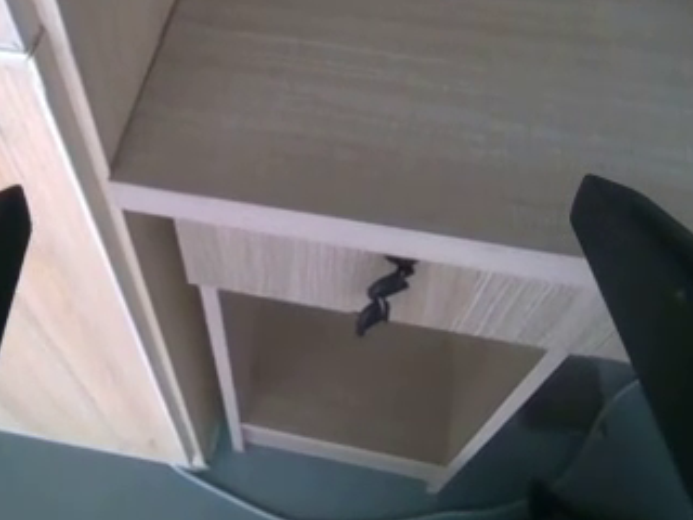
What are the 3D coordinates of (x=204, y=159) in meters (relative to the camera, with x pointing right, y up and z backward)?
(-0.077, 0.054, -0.377)

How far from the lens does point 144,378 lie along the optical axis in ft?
1.950

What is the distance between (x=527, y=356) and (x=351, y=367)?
1.104ft

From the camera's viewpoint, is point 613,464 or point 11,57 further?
point 613,464

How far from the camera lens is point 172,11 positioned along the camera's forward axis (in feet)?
1.416

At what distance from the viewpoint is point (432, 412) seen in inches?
34.91

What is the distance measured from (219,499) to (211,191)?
2.160ft

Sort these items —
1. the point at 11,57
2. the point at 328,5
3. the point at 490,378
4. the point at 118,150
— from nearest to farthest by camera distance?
the point at 11,57 < the point at 118,150 < the point at 328,5 < the point at 490,378

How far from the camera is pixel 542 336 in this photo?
48.2 cm

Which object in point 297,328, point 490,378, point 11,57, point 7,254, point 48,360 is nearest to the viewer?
point 7,254

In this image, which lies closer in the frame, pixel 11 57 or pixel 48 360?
pixel 11 57

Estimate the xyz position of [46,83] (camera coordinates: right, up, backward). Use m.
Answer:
(-0.131, 0.077, -0.292)

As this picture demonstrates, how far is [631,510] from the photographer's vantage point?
3.174ft

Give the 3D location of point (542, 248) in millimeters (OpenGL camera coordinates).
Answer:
(94, 6, -369)

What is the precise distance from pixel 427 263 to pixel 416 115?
8.3 cm

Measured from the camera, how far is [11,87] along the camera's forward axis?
29.0cm

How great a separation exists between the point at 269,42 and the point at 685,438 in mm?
367

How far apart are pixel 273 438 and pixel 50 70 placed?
2.202ft

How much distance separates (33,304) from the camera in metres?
0.482

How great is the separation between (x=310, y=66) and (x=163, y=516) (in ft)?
2.265

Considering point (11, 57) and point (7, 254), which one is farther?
point (11, 57)

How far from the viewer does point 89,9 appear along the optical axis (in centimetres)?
30.6

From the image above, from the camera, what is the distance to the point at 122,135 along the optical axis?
1.249ft
